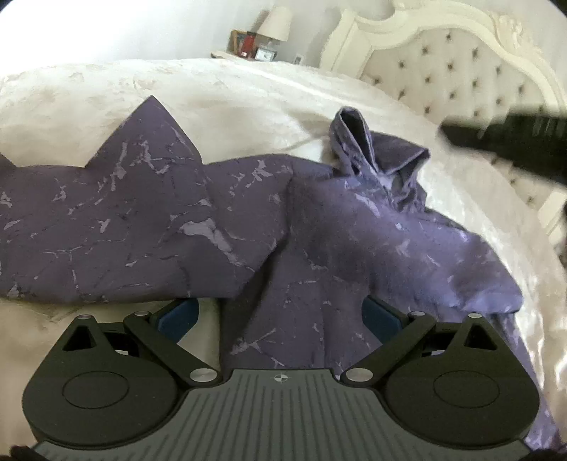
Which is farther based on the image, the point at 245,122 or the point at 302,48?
the point at 302,48

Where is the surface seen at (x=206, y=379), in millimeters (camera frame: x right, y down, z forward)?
(-19, 36, 61)

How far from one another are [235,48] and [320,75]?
2.286 feet

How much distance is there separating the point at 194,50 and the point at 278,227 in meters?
1.395

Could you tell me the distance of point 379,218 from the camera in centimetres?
27.9

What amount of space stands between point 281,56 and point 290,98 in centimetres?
121.6

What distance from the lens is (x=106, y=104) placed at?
24.3cm

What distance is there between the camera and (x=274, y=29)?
117.1 centimetres

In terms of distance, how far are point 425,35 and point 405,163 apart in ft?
3.837

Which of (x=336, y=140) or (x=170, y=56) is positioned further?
(x=170, y=56)

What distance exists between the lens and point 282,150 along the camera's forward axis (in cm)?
32.3

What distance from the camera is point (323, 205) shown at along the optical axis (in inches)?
9.66

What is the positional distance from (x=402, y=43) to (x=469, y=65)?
36.7 cm

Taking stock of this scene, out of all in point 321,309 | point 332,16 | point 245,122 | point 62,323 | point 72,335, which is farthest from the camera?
point 332,16

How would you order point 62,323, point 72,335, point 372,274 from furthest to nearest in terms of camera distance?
point 372,274 > point 62,323 > point 72,335

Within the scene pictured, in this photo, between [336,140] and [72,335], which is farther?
[336,140]

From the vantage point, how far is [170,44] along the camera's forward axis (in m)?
0.956

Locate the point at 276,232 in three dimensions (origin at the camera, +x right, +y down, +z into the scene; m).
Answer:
(-0.003, -0.006, 0.199)

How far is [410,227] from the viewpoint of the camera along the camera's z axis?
0.298m

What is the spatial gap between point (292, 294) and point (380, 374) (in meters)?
0.106

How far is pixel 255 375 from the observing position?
0.206 ft

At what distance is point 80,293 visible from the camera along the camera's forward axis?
0.111 m

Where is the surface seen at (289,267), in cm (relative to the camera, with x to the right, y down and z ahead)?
(0.6, 1.9, 18.2)
